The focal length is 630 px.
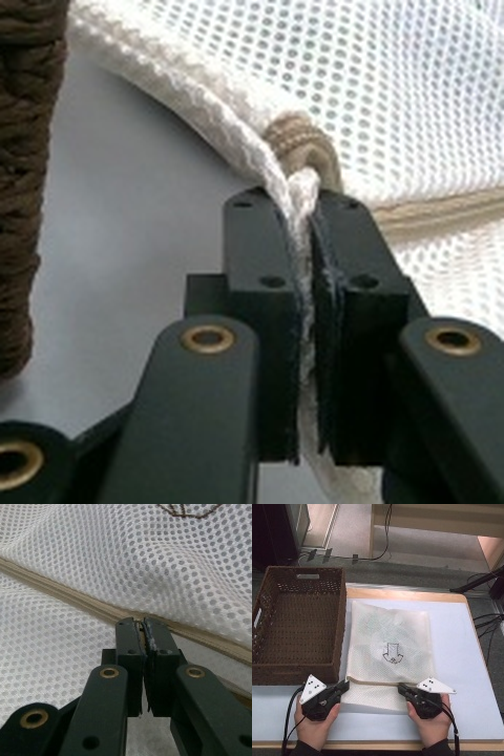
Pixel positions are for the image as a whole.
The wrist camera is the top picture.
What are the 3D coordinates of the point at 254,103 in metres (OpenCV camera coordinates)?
(0.000, -0.029, 0.122)

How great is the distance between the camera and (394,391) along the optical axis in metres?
0.079

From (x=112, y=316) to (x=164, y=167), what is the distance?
5.9 centimetres

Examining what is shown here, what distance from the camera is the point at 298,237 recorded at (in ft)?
0.335

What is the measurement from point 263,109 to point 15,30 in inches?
2.28

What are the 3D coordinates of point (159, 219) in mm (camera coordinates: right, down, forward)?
(-26, -9, 175)

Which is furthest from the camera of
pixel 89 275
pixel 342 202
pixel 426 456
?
pixel 89 275

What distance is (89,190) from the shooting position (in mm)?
174

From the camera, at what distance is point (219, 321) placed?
78 millimetres

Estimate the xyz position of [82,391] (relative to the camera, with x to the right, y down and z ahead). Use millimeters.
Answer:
(-36, 29, 133)

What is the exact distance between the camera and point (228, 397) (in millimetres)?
65

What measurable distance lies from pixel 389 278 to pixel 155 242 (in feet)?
0.311

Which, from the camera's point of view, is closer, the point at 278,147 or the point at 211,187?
the point at 278,147

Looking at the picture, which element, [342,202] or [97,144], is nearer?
[342,202]

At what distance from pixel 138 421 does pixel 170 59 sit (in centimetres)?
8.7

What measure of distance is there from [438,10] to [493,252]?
0.246 ft

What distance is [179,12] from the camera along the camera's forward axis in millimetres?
171

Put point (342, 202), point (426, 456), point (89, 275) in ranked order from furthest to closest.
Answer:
point (89, 275) > point (342, 202) > point (426, 456)

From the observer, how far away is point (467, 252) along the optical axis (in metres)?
0.188

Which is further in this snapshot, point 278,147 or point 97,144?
point 97,144

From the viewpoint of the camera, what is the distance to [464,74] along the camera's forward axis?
19.2 cm

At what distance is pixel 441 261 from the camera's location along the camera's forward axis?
0.182 m

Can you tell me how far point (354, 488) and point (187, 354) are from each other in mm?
42
